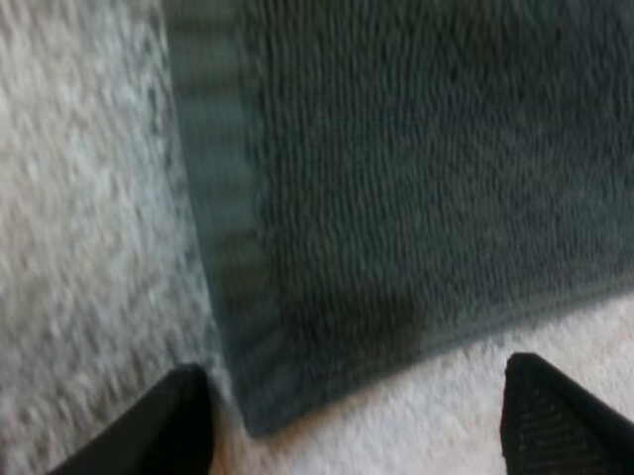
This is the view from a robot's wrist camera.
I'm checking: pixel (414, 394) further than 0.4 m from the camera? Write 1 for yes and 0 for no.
0
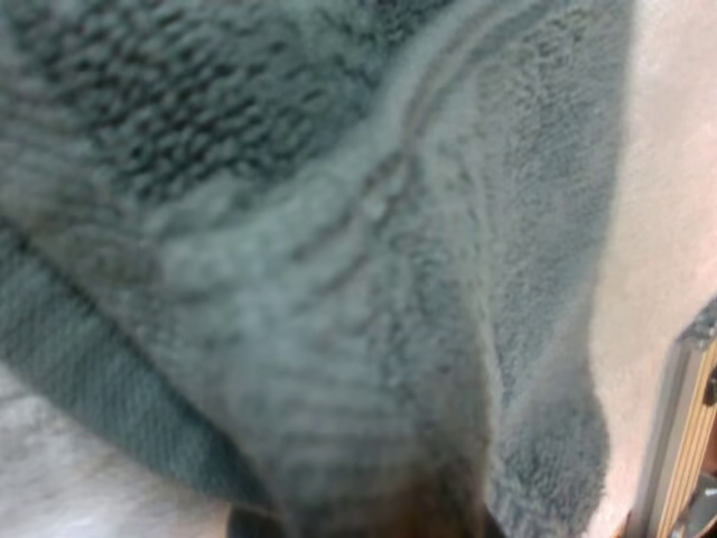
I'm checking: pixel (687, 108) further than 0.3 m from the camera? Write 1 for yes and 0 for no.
0
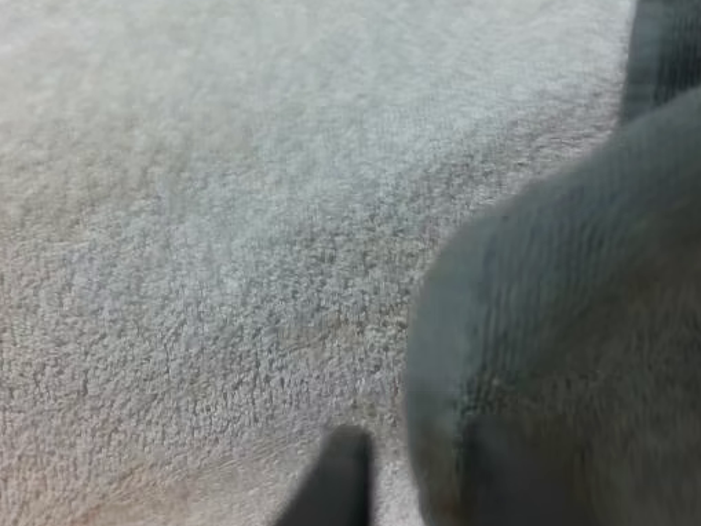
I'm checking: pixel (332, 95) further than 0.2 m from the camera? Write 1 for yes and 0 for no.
1
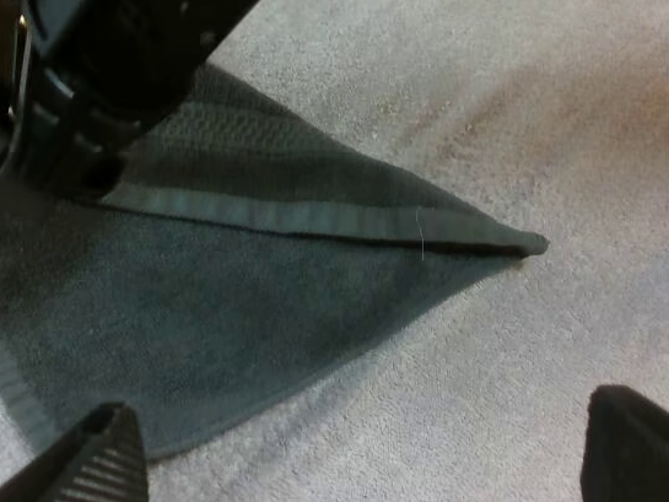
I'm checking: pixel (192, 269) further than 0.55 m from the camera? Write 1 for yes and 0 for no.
0
